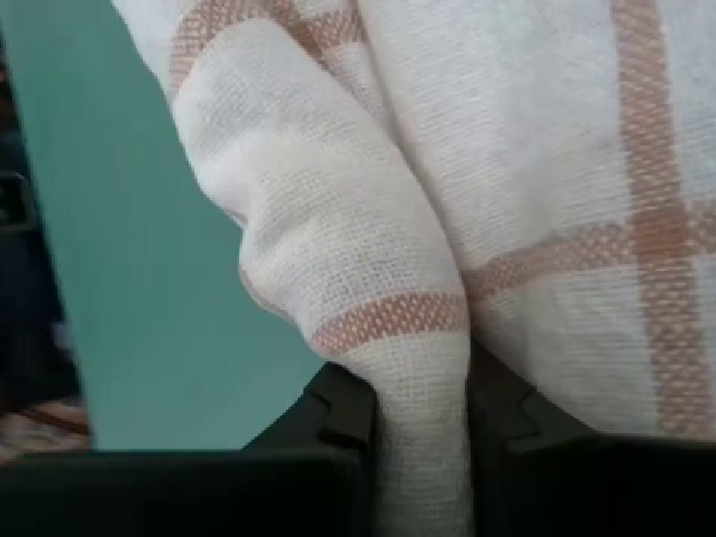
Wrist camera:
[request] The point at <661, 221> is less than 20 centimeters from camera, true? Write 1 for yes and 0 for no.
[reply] 1
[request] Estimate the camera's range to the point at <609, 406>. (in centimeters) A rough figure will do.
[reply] The photo places the point at <609, 406> at a depth of 9 centimeters.
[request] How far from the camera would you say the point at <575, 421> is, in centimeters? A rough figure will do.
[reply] Relative to the camera, the point at <575, 421> sits at a depth of 7 centimeters.
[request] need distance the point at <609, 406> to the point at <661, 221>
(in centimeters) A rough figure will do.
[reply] The straight-line distance between the point at <609, 406> and the point at <661, 221> is 3 centimeters.
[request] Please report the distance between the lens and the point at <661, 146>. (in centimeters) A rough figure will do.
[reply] Seen from the camera, the point at <661, 146> lies at a depth of 8 centimeters.
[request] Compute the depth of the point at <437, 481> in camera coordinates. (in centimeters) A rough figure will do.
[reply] The camera sees the point at <437, 481> at a depth of 8 centimeters.
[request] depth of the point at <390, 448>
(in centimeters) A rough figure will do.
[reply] The point at <390, 448> appears at a camera distance of 8 centimeters.
